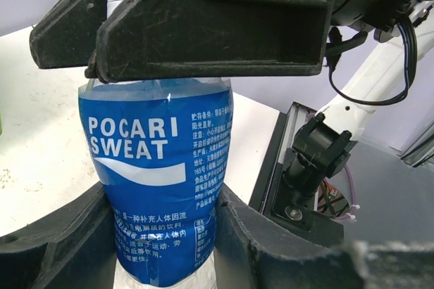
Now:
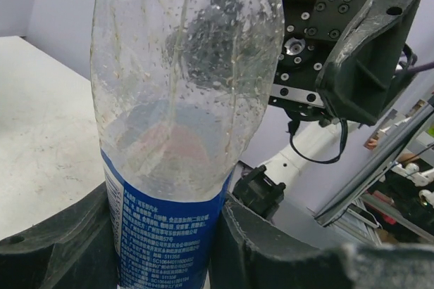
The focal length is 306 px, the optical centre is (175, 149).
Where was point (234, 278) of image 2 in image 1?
on the gripper
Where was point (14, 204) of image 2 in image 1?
[69, 189]
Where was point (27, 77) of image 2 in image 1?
hidden
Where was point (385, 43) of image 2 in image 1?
out of view
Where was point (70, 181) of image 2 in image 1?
hidden
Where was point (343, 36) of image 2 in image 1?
out of view
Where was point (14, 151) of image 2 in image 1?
[63, 136]
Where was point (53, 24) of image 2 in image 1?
out of view
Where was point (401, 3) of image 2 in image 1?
out of view
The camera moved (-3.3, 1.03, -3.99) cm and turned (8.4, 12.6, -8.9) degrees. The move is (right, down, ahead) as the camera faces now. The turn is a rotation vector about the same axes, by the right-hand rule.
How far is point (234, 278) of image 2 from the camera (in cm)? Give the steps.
In image 1: it moves with the camera, so can't triangulate
Depth ≈ 7.3 cm
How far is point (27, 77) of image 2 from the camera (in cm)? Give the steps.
In image 1: hidden, so can't triangulate
Depth ≈ 73.0 cm
